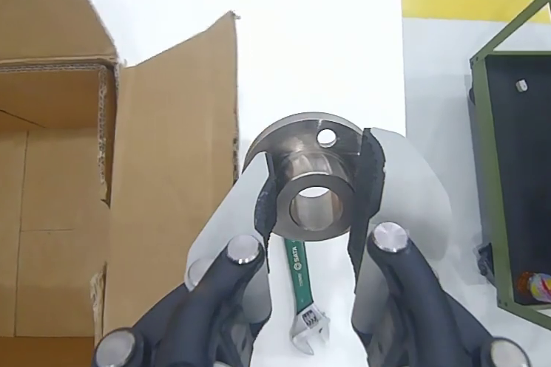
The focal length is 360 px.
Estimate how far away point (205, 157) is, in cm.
17.3
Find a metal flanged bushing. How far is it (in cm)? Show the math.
Position in the image: (312, 151)
Edges: (292, 238), (307, 113)
Span in the image = sqrt((307 - 292)**2 + (238 - 113)**2) = 126 px
True span ~ 4.8 cm
Depth = focal length * true span / span in the image = 360 * 4.8 / 126 = 13.7 cm
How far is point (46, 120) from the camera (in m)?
0.36
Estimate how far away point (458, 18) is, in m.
1.09
